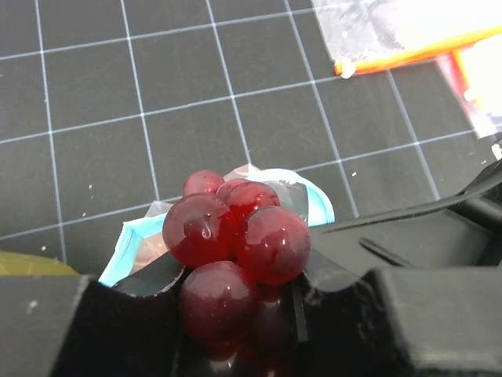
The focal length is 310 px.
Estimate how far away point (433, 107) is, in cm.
39.1
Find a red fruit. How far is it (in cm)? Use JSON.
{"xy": [199, 229], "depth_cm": 7.9}
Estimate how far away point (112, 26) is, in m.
0.386
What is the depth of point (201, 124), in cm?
36.2
